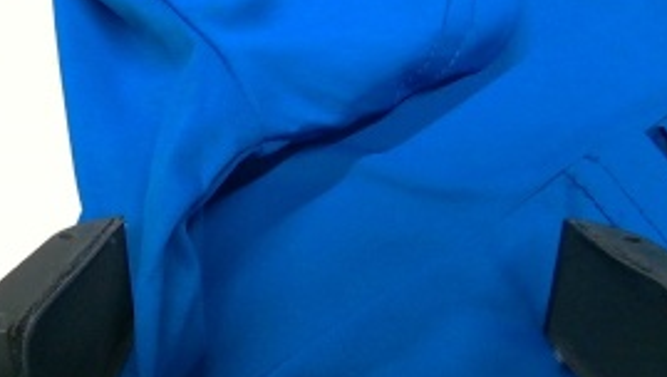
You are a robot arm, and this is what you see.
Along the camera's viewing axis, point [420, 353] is 4.4 in out.
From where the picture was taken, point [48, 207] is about 4.4 in away.
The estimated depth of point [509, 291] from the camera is 4.8 in.
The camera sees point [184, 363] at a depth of 3.7 in.
